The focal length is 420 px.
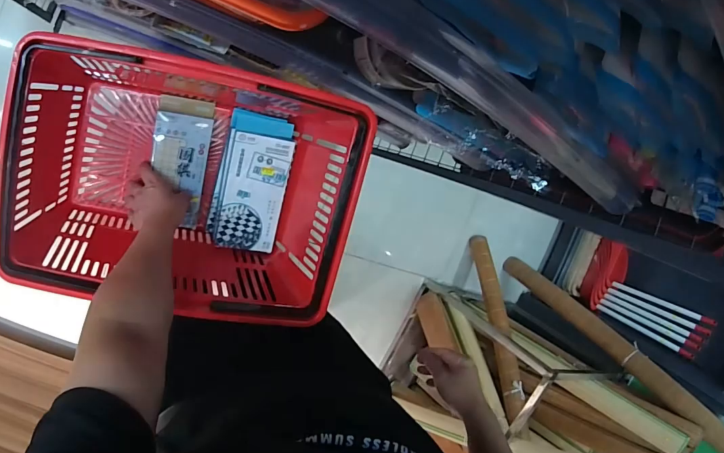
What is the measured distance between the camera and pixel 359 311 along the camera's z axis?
1562mm

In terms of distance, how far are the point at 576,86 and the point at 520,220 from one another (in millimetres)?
1860

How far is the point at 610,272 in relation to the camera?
1660mm

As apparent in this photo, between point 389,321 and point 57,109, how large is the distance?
139.2cm

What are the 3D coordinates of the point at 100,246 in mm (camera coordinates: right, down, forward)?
(-384, 37, 531)

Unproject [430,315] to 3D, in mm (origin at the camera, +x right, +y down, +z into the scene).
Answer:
(257, 327, 1512)

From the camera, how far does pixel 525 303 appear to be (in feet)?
5.915

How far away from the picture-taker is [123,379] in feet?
0.878

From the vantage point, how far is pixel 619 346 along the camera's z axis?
1245 mm

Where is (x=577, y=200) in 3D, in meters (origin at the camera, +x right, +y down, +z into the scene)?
(0.317, -0.031, 0.549)

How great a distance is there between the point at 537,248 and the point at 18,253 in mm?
1990

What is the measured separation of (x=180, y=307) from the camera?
0.514 m

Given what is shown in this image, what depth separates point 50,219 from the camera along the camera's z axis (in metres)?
0.502

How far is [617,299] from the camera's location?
163.7 centimetres

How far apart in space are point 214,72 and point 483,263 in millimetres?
1325

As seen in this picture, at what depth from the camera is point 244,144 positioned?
646mm
